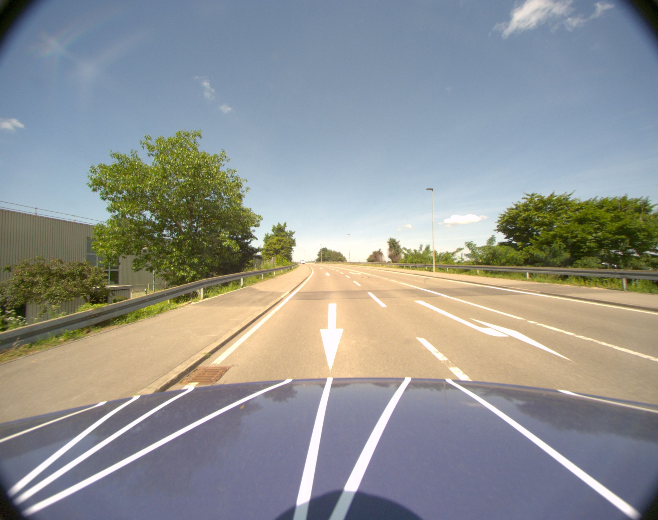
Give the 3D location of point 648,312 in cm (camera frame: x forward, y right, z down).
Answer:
(602, 828, 131)

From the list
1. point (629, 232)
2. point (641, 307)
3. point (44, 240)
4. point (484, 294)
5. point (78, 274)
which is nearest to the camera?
point (641, 307)

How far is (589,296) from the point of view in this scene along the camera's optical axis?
27.9 feet

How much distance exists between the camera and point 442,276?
1848 cm

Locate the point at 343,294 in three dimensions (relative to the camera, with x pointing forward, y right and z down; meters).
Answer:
(10.82, 0.63, 1.50)

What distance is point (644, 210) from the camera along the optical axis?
1218cm

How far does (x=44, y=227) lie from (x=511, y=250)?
1563 inches

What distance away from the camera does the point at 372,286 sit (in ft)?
45.3

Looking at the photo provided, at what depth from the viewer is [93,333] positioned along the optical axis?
481 centimetres

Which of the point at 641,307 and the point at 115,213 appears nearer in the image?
the point at 641,307

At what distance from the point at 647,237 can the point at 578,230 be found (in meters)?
2.32

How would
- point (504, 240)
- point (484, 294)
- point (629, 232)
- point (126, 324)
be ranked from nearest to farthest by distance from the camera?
point (126, 324)
point (484, 294)
point (629, 232)
point (504, 240)

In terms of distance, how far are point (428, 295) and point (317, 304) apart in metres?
4.91

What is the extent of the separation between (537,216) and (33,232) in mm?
41088

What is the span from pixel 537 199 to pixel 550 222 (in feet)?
5.20

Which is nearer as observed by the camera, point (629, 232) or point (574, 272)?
point (574, 272)

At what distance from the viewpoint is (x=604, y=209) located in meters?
12.7

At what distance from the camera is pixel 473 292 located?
10.5 meters

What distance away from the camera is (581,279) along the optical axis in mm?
9958

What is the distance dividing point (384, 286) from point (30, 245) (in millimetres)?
31718

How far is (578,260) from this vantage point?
38.9ft

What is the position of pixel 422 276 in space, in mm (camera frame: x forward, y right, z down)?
(19318, 7689, 1193)

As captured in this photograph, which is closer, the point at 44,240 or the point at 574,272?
the point at 574,272
